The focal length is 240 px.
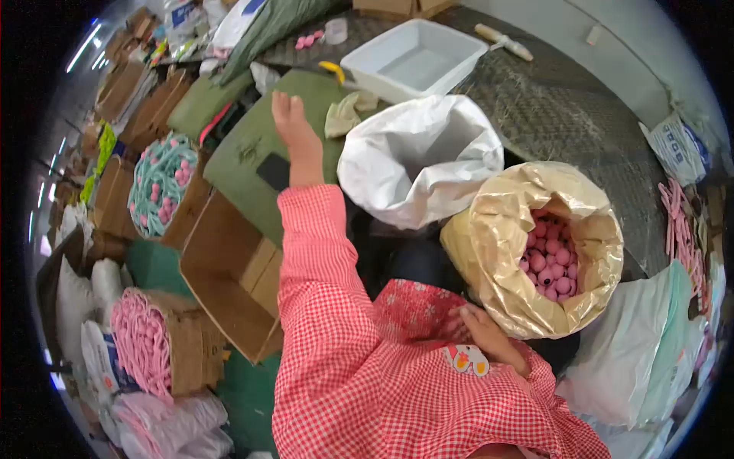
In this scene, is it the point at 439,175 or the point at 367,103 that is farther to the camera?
the point at 367,103

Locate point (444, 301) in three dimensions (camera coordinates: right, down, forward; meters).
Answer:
(0.135, 0.147, 0.512)

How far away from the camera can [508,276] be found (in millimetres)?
319

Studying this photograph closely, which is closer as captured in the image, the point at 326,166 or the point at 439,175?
the point at 439,175

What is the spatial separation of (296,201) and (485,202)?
0.280 metres

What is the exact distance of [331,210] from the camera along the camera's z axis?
0.357 m

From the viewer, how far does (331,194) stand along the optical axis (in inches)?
14.18

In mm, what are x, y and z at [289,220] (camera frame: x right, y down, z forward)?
(-143, -25, 330)

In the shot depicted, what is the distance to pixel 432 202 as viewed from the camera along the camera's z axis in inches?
20.13

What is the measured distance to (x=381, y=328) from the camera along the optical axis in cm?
49.8

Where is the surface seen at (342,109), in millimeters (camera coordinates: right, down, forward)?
(-120, -359, 579)

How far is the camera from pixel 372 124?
19.32 inches

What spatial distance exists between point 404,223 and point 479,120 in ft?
0.957

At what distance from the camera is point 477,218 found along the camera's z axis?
331 millimetres

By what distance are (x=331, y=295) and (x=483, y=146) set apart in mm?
449

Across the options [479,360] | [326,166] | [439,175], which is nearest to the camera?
[479,360]

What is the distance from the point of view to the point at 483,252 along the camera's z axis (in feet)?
1.106

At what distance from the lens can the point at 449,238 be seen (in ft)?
1.784

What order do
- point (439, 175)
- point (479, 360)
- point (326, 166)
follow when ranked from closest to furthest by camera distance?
1. point (479, 360)
2. point (439, 175)
3. point (326, 166)

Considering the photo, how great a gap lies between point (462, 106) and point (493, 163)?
0.494 feet

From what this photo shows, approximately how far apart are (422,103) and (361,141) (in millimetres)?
168

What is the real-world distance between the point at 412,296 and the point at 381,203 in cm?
21.1
